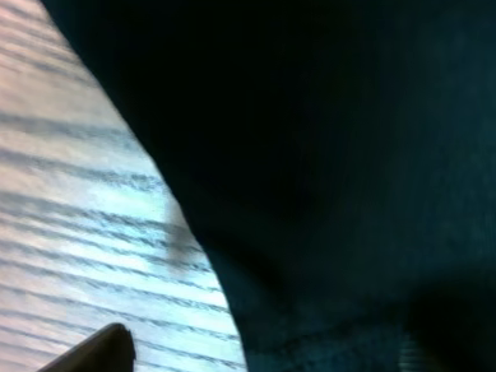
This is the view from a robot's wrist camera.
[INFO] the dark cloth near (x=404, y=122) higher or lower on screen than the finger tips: higher
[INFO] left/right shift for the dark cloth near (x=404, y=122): 3.0 centimeters to the right
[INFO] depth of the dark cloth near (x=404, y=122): 8.9 centimeters
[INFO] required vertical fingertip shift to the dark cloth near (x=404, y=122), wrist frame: 4.8 centimeters up
